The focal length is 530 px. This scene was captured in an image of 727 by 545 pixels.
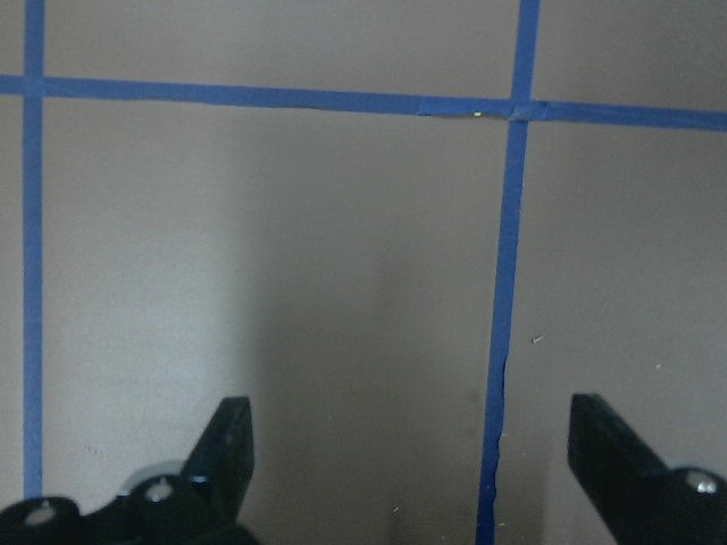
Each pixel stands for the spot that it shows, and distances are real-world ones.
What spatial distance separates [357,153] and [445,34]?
2.98 inches

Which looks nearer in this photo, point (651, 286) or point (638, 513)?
point (638, 513)

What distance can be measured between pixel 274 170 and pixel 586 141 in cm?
16.4

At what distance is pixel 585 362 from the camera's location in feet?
0.937

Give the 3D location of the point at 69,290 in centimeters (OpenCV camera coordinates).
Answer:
(-15.9, 1.0, 27.9)

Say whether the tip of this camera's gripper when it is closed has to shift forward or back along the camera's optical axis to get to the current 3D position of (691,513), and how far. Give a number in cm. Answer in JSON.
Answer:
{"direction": "back", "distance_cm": 7.0}

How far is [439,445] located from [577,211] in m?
0.145

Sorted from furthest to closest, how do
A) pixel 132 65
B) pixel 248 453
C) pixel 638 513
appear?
pixel 132 65 > pixel 248 453 > pixel 638 513

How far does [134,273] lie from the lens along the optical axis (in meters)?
0.279

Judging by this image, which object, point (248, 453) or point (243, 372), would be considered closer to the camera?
point (248, 453)

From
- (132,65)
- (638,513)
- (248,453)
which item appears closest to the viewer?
(638,513)

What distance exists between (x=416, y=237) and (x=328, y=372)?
0.281 ft

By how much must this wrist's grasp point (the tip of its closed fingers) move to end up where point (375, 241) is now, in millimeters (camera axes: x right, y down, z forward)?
(-10, -54, 121)

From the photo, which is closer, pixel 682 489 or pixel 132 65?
pixel 682 489

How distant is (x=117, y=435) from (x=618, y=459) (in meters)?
0.260

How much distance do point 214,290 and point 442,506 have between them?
170mm

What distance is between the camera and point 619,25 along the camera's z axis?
27.3 centimetres

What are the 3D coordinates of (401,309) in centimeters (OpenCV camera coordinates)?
(1.5, 2.1, 28.3)

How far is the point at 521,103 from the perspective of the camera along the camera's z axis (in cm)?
27.5

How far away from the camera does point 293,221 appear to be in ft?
0.915

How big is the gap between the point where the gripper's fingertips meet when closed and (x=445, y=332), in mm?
128

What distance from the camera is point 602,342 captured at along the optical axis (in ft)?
0.935

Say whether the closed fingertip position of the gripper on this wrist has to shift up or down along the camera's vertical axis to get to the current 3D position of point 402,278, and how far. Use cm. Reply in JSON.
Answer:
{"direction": "up", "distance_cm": 3.4}

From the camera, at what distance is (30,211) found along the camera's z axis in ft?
0.907

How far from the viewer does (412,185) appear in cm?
27.9

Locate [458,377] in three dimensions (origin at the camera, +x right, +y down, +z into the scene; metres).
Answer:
(0.046, 0.057, 0.285)

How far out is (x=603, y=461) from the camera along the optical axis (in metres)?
0.121
